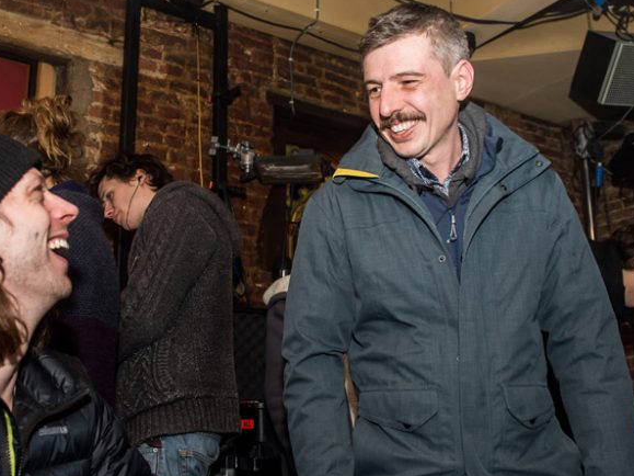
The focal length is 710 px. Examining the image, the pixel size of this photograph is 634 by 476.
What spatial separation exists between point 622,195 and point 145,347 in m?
5.55

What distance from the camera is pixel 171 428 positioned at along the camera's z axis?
2.32 meters

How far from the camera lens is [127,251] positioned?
4.03m

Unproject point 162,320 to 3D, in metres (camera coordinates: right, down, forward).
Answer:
(-0.53, 0.28, 2.37)

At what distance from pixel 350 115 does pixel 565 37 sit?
177cm

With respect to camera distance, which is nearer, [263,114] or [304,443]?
[304,443]

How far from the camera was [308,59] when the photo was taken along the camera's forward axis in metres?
5.20

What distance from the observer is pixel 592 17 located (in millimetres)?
5481

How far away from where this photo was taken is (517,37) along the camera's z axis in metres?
5.55

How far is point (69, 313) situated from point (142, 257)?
0.53 meters

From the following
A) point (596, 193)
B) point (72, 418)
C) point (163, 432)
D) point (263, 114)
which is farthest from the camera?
point (596, 193)

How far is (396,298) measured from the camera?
171cm

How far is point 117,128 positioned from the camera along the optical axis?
4111 millimetres

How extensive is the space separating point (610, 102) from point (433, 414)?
450cm

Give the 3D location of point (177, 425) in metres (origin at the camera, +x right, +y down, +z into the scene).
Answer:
(-0.46, 0.62, 2.33)

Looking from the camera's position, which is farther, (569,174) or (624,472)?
(569,174)

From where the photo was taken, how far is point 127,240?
3.97 meters

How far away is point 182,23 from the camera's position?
4.54 m

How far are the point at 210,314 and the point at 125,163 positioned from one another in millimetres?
873

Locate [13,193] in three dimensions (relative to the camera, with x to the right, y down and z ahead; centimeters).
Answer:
(-63, -9, 140)

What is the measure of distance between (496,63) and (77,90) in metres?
3.25

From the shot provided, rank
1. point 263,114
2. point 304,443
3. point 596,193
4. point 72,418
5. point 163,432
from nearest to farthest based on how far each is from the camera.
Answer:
point 72,418, point 304,443, point 163,432, point 263,114, point 596,193

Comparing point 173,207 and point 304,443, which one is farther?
point 173,207
